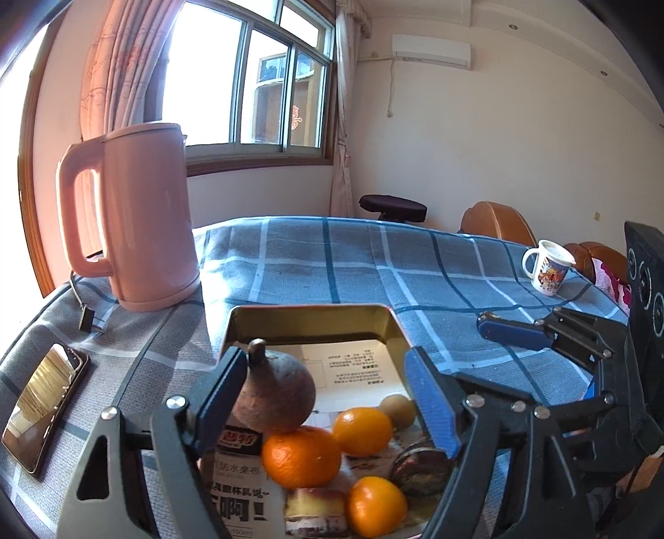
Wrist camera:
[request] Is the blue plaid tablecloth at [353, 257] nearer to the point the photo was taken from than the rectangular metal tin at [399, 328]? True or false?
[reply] False.
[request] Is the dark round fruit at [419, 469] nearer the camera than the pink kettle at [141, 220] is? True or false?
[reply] True.
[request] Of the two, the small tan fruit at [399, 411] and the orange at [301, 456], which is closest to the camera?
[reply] orange
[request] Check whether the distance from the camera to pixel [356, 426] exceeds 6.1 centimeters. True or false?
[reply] True.
